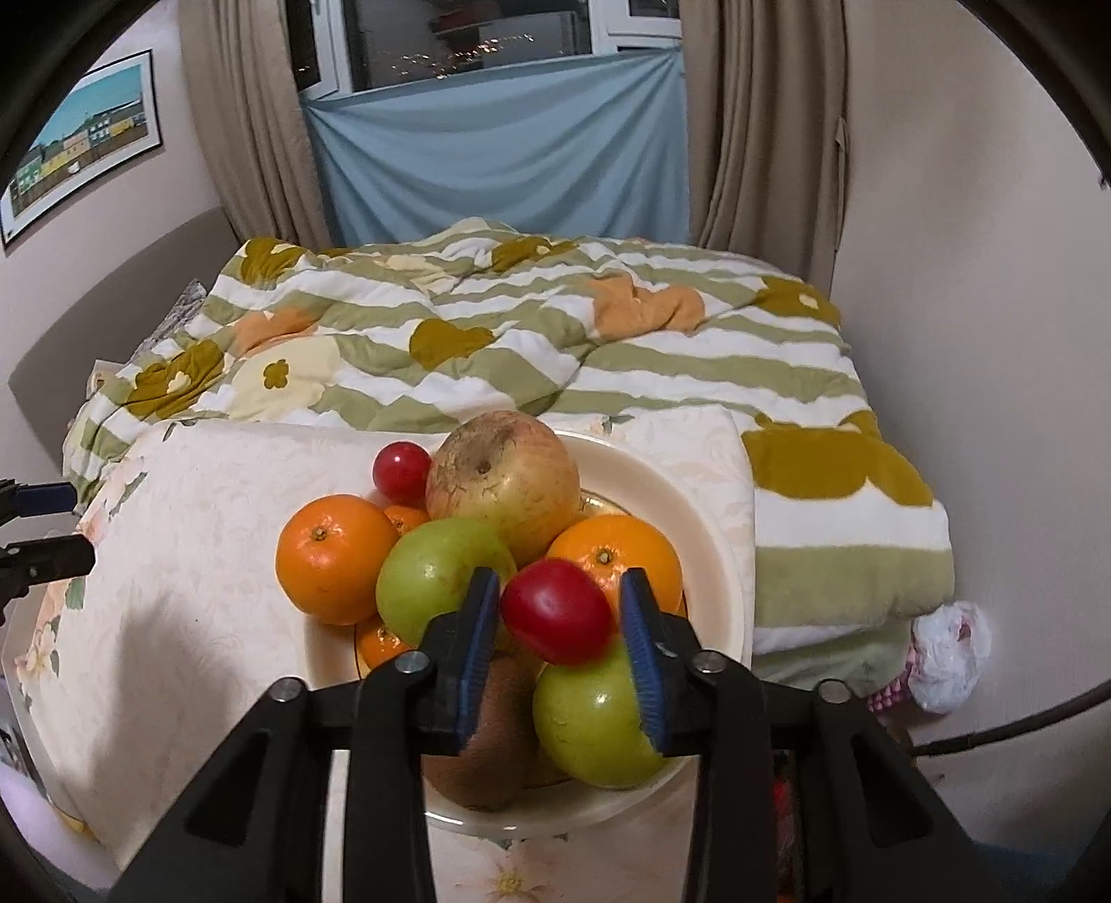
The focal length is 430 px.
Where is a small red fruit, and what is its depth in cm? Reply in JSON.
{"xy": [553, 606], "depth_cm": 11.2}
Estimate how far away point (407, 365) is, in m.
0.68
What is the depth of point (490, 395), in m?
0.53
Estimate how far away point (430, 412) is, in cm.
51.1
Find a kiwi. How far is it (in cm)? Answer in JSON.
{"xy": [484, 779], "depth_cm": 11.7}
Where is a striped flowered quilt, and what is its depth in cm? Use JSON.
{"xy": [418, 337], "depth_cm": 66.7}
